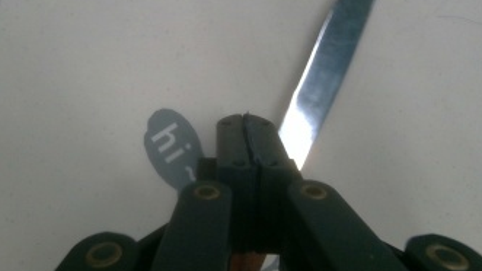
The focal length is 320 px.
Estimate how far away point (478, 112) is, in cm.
13.0
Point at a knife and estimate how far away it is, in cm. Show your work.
Location: (334, 59)
Opposite edges: (315, 45), (351, 60)
Size in pixels = sqrt((351 - 315)^2 + (60 - 45)^2) = 39 px
Real size ≈ 1.6 cm
Distance = focal length * real size / size in pixels = 320 * 1.6 / 39 = 13.1 cm
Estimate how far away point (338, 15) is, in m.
0.126
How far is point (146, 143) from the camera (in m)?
0.111
